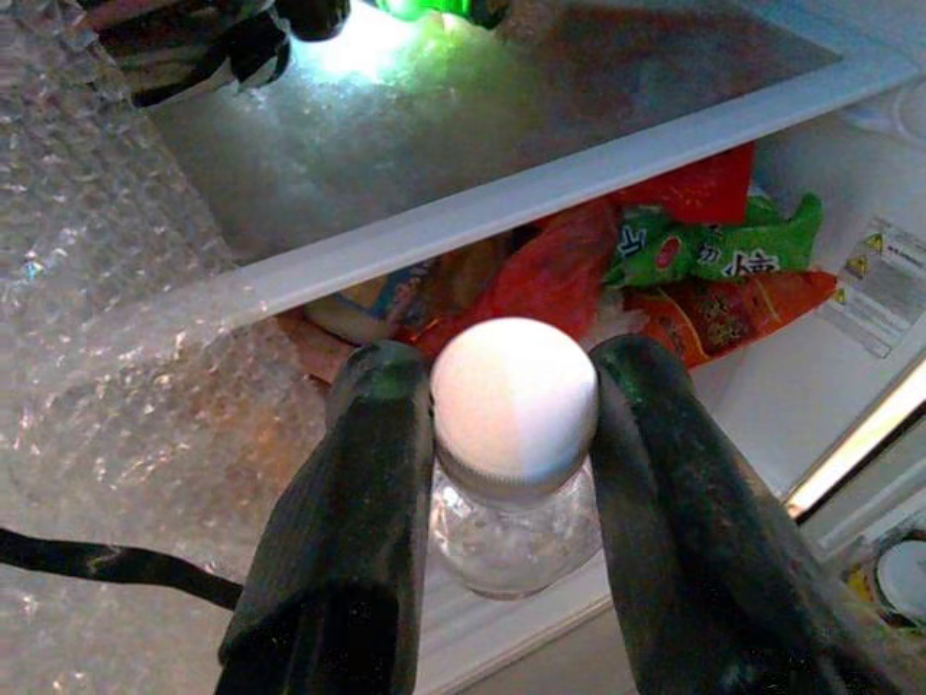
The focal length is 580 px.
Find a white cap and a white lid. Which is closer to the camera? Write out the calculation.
White cap: pixel (512, 382), depth ≈ 8.8 cm
White lid: pixel (902, 565), depth ≈ 54.4 cm
Depths: 8.8 < 54.4
Answer: white cap
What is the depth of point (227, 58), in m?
0.420
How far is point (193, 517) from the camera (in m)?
0.201
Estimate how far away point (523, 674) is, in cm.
67.6
